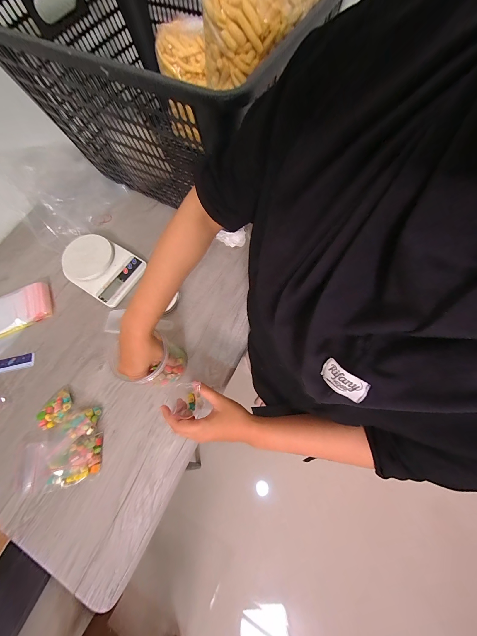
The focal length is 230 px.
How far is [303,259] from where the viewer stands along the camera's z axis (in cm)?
20.4

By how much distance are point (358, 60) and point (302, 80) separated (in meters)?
0.038

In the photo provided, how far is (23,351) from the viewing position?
0.504m

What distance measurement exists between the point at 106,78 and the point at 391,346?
0.453 meters

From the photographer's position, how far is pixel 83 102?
1.239 feet

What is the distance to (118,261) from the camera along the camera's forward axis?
537 mm

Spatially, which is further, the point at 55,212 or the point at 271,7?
the point at 55,212

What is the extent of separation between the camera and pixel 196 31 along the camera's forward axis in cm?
46.4

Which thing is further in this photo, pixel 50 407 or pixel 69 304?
pixel 69 304

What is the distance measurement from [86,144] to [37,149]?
0.156m

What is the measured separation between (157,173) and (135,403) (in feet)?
1.490

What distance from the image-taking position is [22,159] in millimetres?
564

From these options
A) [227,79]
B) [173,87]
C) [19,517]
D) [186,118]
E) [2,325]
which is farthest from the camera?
[2,325]

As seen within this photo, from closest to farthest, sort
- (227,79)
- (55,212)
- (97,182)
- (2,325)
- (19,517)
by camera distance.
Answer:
(227,79) → (19,517) → (2,325) → (55,212) → (97,182)

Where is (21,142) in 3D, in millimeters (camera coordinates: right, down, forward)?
(-503, -407, 539)

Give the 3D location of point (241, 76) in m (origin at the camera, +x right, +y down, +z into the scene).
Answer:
(0.004, -0.349, 0.335)

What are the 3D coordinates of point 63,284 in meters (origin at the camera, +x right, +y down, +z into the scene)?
(-0.420, -0.080, 0.556)

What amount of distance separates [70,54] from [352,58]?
362mm

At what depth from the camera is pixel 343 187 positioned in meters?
0.174

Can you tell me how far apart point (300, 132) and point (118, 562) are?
623 mm

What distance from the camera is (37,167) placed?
591mm

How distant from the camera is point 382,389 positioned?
0.169m

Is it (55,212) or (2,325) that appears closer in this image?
(2,325)
